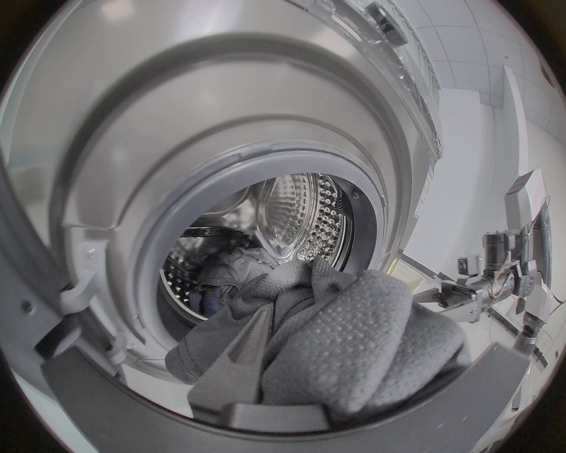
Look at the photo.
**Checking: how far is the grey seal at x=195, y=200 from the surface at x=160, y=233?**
3.0 cm

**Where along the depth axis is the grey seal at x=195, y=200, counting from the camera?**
7.8 cm

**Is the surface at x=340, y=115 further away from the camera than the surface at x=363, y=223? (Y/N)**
N

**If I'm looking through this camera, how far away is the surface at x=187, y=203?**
7.7 cm

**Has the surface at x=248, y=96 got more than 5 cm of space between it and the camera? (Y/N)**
Y

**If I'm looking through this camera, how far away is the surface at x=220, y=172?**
8.0 cm

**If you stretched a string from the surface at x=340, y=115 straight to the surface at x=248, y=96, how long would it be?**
7.4 cm

